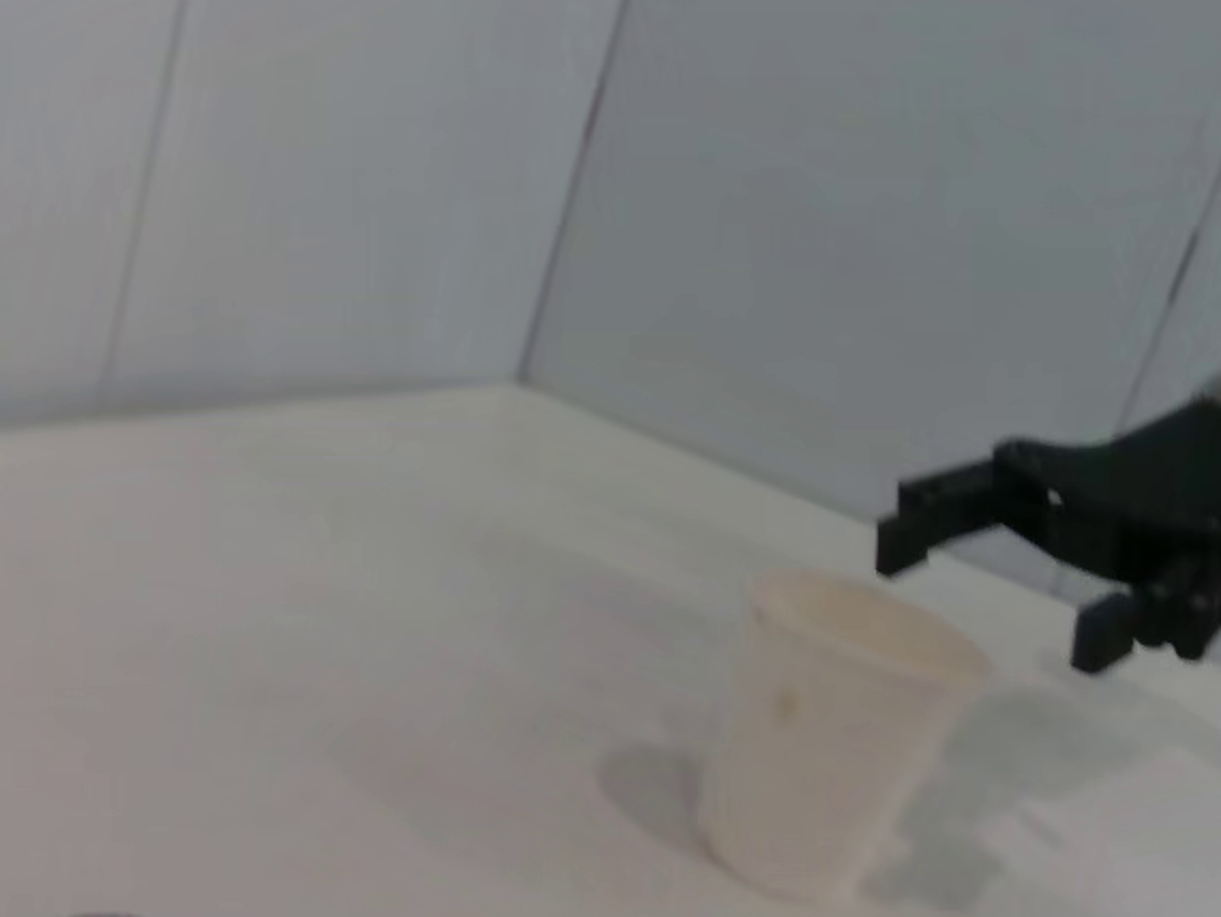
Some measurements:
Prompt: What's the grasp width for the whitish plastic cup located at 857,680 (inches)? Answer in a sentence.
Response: For the whitish plastic cup located at 857,680, the width is 2.2 inches.

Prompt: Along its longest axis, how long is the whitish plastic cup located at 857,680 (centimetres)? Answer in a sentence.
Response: End to end, the whitish plastic cup located at 857,680 spans about 9.8 centimetres.

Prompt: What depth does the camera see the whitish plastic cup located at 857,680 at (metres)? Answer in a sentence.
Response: Relative to the camera, the whitish plastic cup located at 857,680 sits at a depth of 0.352 metres.

